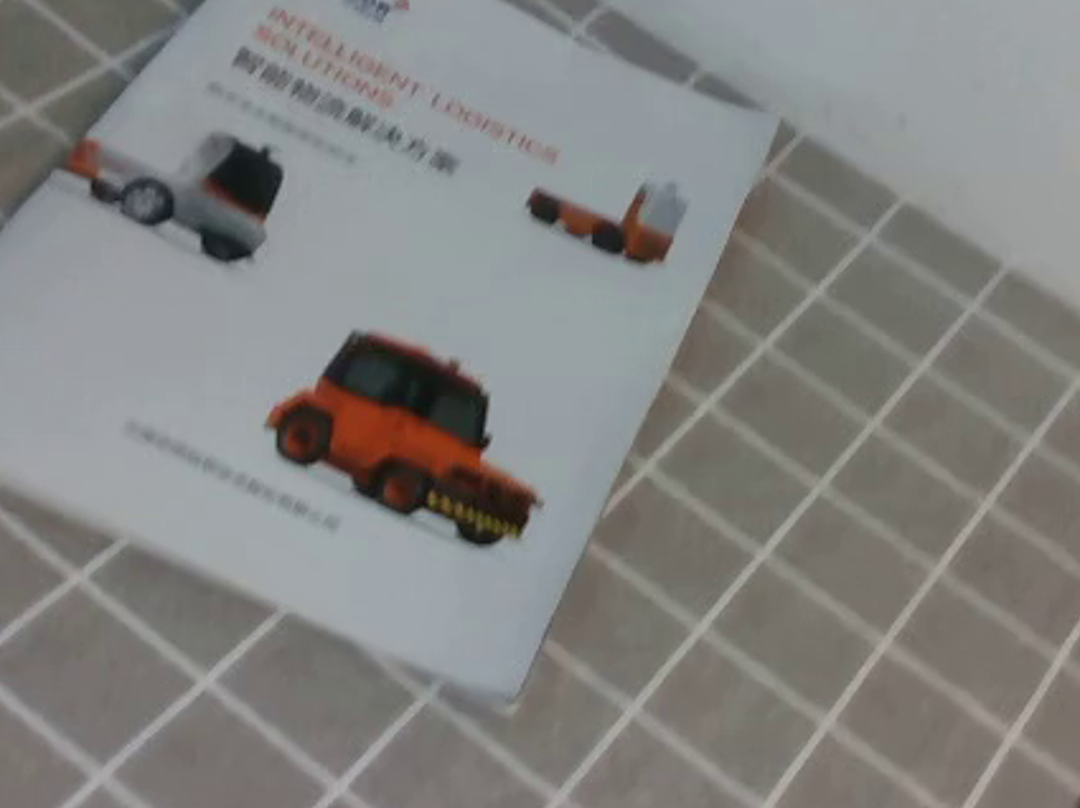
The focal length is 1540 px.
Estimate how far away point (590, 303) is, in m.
0.542
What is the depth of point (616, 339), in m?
0.536
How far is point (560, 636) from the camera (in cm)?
46.5
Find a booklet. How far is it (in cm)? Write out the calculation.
Location: (321, 280)
Edges: (67, 154), (641, 420)
Size in the image = sqrt((641 - 67)**2 + (420 - 154)**2) = 633 px
Actual size ~ 21.1 cm
Depth = focal length * actual size / size in the image = 1540 * 21.1 / 633 = 51.3 cm
